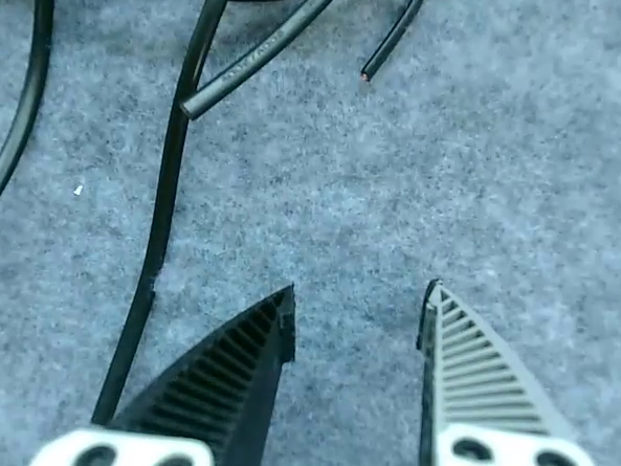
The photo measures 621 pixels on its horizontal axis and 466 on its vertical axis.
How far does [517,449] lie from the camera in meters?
0.07

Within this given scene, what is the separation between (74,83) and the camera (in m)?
0.15

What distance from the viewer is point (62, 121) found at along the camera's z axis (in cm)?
14.6

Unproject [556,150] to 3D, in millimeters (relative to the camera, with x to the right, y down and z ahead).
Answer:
(64, -21, 122)

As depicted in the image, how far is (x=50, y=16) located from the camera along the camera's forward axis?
0.483ft

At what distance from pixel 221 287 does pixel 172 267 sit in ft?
0.05

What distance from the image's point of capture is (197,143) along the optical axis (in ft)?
0.45

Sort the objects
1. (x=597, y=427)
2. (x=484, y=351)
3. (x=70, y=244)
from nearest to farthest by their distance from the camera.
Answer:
(x=484, y=351), (x=597, y=427), (x=70, y=244)

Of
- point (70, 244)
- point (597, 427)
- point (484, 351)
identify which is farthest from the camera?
point (70, 244)

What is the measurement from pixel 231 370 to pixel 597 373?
3.57 inches

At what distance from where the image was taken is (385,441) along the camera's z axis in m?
0.12

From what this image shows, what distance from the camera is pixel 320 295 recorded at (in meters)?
0.13

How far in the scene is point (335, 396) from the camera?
127 mm

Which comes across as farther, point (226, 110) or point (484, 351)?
point (226, 110)

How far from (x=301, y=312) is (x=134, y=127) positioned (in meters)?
0.07

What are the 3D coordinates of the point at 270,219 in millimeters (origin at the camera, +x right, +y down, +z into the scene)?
(-11, -4, 133)

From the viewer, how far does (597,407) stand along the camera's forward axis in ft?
0.39

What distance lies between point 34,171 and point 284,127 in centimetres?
7.9

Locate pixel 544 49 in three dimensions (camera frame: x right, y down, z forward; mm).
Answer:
(61, -48, 124)

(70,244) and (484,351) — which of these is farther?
(70,244)

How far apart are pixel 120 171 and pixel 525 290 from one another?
11.8 centimetres

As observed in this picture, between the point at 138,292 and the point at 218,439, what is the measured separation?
67 mm
